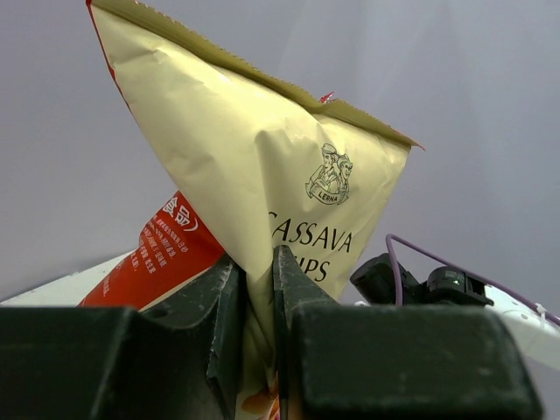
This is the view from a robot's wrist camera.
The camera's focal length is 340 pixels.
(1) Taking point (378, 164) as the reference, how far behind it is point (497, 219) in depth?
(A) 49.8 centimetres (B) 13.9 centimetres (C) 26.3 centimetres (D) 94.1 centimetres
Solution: (A) 49.8 centimetres
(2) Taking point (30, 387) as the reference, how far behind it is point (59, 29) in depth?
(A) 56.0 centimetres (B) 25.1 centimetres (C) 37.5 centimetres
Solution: (C) 37.5 centimetres
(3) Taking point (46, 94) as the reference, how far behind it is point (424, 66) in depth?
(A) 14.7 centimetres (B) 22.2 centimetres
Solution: (B) 22.2 centimetres
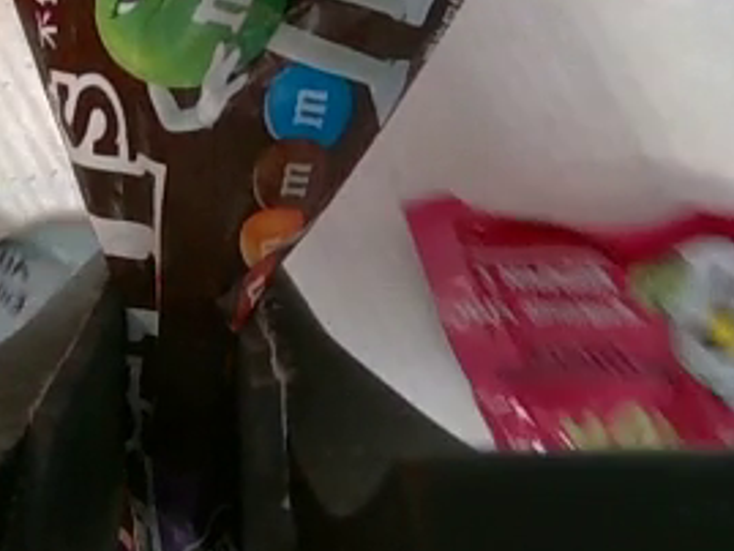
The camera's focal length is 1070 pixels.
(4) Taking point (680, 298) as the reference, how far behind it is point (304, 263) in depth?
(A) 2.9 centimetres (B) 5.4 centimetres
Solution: (A) 2.9 centimetres
